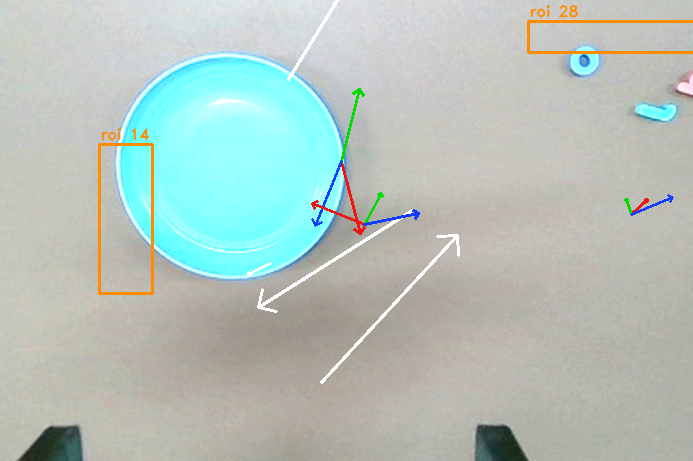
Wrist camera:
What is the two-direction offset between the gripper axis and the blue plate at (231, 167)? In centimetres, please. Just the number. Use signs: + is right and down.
-7.3, -4.2

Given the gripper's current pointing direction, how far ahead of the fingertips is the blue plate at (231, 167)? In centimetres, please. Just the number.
43.7

